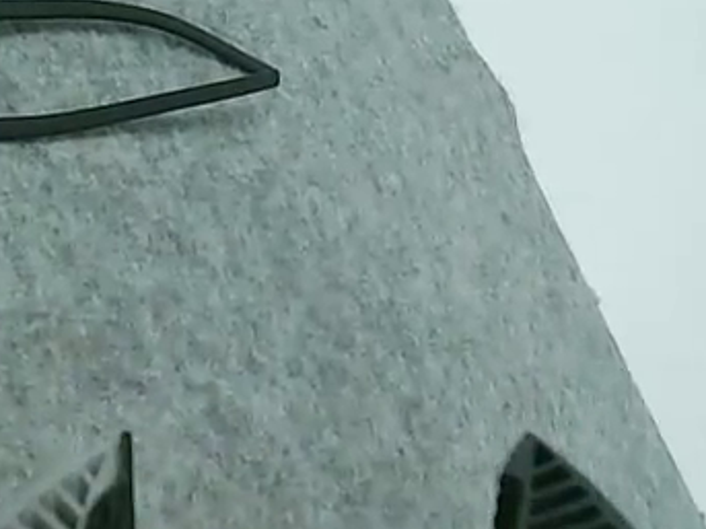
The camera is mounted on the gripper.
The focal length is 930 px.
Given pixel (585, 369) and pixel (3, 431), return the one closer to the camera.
pixel (3, 431)

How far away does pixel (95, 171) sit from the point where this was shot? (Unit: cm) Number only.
23.4

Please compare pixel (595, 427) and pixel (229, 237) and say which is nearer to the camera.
pixel (229, 237)

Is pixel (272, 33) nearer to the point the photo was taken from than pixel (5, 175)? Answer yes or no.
No

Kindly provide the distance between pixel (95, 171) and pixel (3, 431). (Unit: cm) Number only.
7.6

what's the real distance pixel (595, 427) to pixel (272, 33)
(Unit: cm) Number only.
22.3

